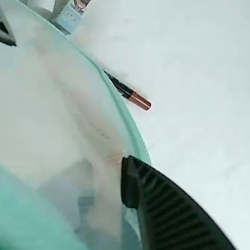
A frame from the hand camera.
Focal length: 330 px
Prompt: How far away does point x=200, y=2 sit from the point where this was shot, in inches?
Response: It's about 14.7 in away.

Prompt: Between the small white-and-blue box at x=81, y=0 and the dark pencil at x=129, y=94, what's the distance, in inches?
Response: 3.8 in or so.

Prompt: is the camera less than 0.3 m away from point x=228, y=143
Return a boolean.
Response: False

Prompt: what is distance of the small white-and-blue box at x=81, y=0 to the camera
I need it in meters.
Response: 0.300 m, roughly.

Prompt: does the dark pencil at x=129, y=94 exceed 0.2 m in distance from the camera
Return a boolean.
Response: True

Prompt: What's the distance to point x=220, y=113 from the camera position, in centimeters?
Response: I'd say 40.3 cm.

